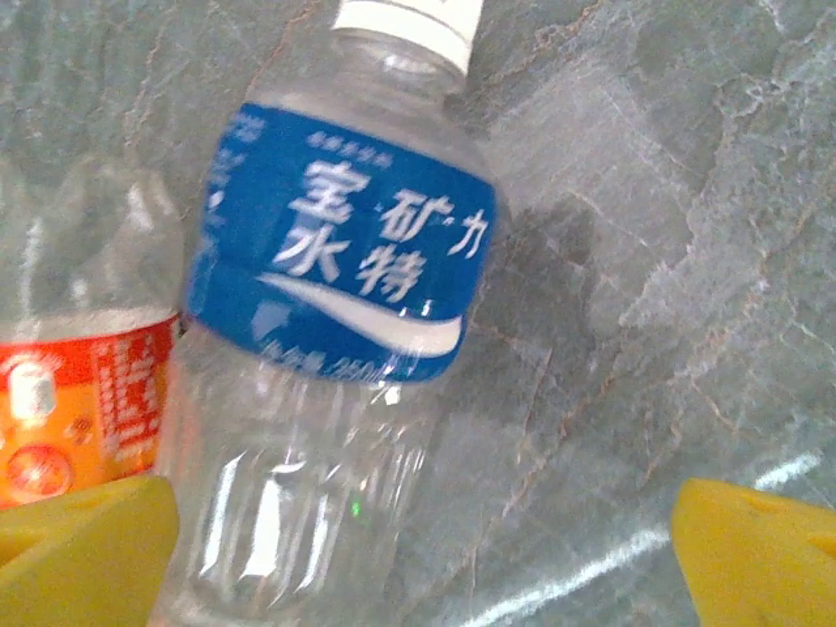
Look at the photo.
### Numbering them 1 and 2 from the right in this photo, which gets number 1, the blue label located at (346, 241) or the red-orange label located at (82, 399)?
The blue label

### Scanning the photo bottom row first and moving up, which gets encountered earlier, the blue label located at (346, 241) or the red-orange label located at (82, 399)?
The red-orange label

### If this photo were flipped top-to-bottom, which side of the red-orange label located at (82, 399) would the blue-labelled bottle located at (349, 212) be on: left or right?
Right

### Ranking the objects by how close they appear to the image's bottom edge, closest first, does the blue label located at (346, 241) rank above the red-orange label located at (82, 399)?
No

